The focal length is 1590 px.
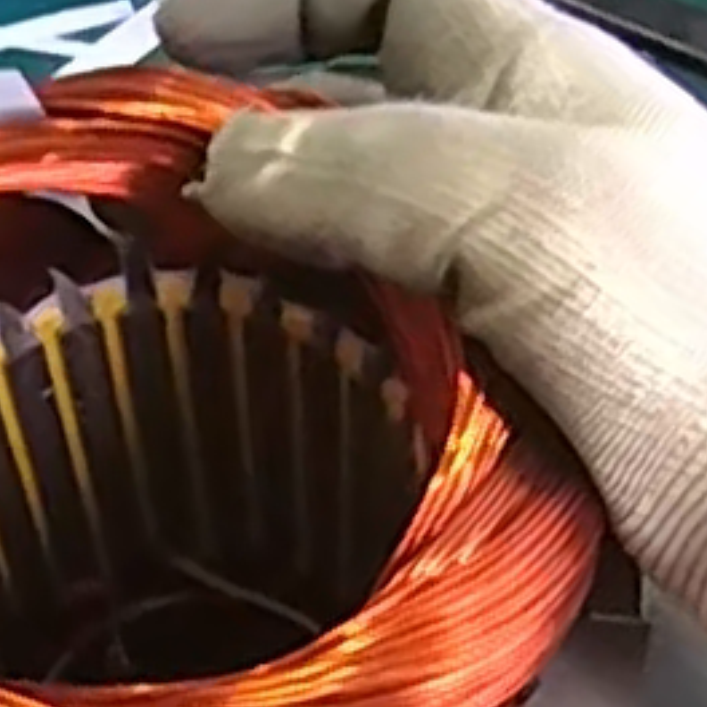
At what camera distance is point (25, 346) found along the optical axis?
274mm

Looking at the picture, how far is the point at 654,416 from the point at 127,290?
111 millimetres

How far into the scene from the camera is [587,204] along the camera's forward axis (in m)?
0.201

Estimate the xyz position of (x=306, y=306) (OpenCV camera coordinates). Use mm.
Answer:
(-8, -8, 273)

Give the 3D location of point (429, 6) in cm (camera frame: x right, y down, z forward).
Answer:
(1.2, -5.4, 24.8)

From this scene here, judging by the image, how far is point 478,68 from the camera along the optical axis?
238 millimetres

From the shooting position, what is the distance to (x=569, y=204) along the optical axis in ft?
0.659

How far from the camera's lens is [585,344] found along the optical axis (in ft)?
0.657

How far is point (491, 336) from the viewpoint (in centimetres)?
20.8

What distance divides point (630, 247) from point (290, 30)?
8.9 cm

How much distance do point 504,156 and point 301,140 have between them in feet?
0.115

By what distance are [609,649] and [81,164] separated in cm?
11.0

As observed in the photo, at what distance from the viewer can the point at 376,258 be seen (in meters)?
0.219

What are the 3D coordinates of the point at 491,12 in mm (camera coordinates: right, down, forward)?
(21, -52, 243)

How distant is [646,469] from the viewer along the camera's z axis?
0.206 metres

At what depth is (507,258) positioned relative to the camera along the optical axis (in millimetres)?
203
